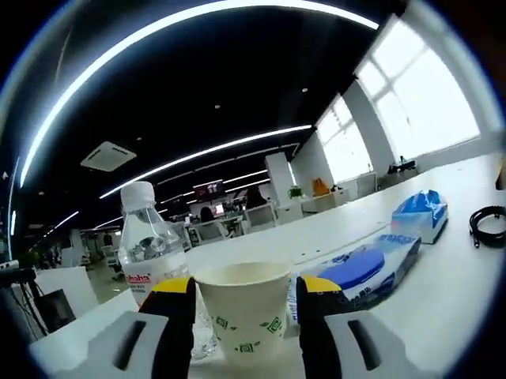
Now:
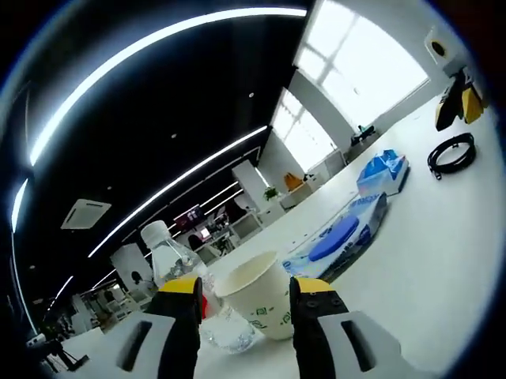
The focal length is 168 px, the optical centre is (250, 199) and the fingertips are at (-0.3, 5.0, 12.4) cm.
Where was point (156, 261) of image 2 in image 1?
[129, 230]
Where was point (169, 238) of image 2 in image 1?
[151, 208]
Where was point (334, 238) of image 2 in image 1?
[351, 274]
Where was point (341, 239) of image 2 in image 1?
[358, 279]
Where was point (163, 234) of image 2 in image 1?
[144, 199]
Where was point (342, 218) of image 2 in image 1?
[365, 249]
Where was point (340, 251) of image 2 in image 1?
[353, 294]
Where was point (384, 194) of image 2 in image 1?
[419, 240]
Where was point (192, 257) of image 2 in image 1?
[170, 239]
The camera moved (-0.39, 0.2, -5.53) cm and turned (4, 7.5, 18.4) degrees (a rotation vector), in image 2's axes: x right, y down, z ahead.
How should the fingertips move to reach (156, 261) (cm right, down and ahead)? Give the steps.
In image 1: (129, 230)
Lens distortion: too large to triangulate
Depth by eye ≈ 14.7 cm
Right of the camera ≈ -9.8 cm
Down from the camera ≈ 6.5 cm
Offset = (right, down, depth) - fingertips = (-9.8, 6.5, 14.7) - (-0.3, 5.0, 12.4) = (-9.5, 1.5, 2.3) cm
Would closing now pinch that exact spot? no
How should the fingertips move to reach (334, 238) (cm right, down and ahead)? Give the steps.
In image 1: (351, 274)
Lens distortion: too large to triangulate
Depth by eye ≈ 23.5 cm
Right of the camera ≈ 13.3 cm
Down from the camera ≈ 6.0 cm
Offset = (right, down, depth) - fingertips = (13.3, 6.0, 23.5) - (-0.3, 5.0, 12.4) = (13.6, 1.0, 11.1) cm
Would closing now pinch that exact spot? no
